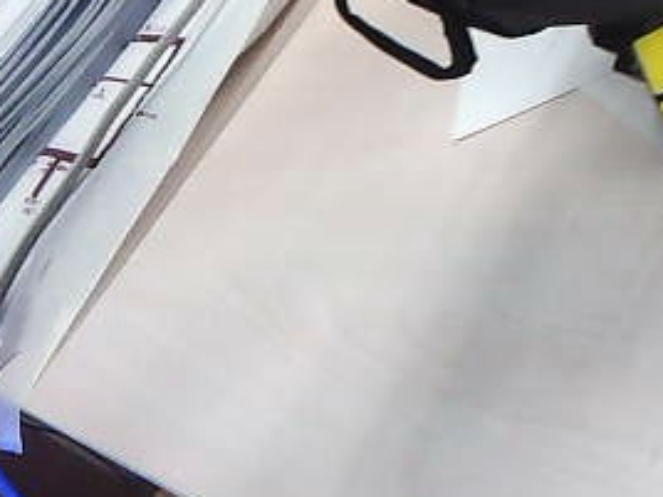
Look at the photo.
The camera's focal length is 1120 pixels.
Operator: how far away is the spot at pixel (x=340, y=149) from the camera in this shot
Robot: 0.538 metres
Operator: camera to the spot at pixel (x=6, y=117) distance pls
Robot: 0.743 metres
Operator: depth check: the spot at pixel (x=303, y=43) vs the spot at pixel (x=233, y=322), which is farther
Robot: the spot at pixel (x=303, y=43)
Operator: From the camera, how far is the spot at pixel (x=493, y=382)?
Robot: 0.373 metres
